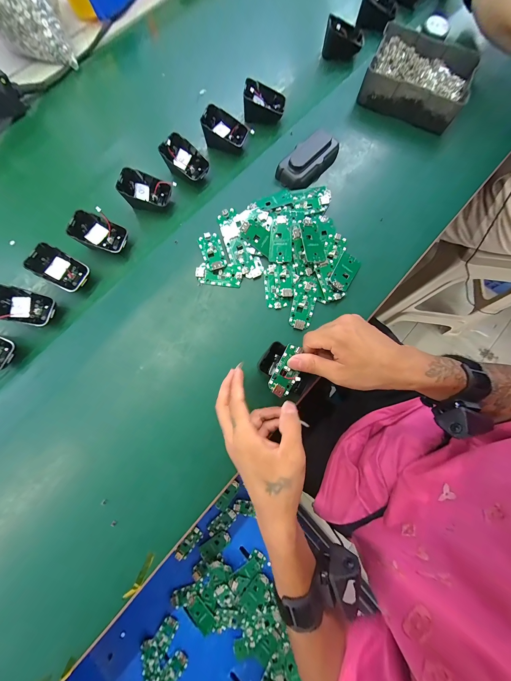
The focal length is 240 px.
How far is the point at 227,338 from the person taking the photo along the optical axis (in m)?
0.329

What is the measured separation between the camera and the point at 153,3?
0.502 m

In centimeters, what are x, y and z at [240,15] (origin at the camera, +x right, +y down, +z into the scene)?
(-3.7, -77.8, 56.9)

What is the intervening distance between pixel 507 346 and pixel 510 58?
1.062m

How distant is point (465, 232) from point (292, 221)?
1.837 feet

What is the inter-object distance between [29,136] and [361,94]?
23.96 inches

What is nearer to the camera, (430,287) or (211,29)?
(211,29)

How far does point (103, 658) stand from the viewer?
43.4cm

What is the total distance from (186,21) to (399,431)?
1024 millimetres

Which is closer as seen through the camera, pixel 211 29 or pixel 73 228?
pixel 73 228

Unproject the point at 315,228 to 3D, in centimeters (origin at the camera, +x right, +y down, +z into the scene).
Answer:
(8.7, -16.0, 34.2)

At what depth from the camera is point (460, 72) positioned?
0.402 meters

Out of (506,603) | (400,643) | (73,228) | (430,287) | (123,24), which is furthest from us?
(430,287)

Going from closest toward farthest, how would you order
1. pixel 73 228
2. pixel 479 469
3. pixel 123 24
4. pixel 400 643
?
pixel 400 643 < pixel 479 469 < pixel 73 228 < pixel 123 24

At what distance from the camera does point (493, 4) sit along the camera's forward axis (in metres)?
0.440

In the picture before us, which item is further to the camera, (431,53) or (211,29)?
(211,29)

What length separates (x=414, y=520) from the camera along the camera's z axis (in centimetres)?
30.6

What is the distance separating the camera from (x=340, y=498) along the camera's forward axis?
1.364 feet

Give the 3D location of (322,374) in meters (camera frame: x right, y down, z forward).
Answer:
(0.077, 0.039, 0.274)

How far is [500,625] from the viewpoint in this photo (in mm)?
161

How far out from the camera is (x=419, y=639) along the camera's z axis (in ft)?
0.671

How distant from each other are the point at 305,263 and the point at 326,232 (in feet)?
0.205

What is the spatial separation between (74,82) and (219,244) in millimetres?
487
